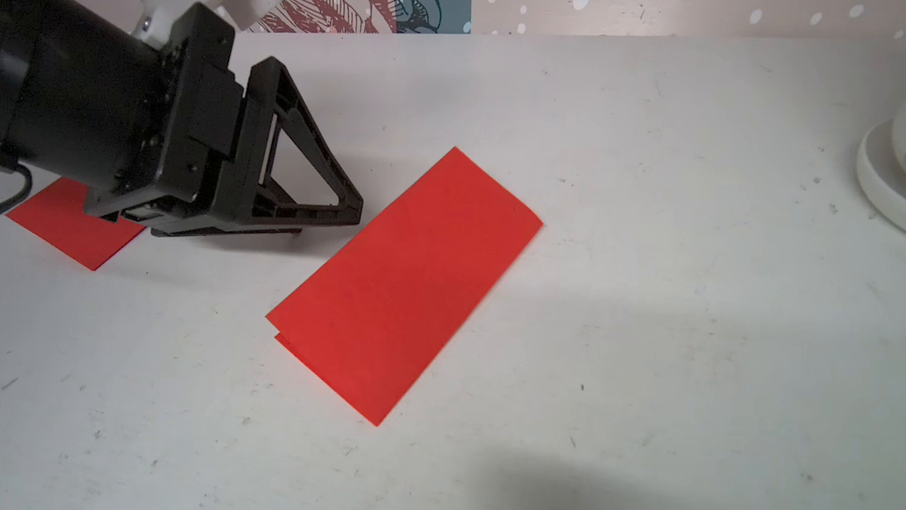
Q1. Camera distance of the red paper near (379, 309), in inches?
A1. 8.2

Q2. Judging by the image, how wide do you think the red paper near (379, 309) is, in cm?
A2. 7.3

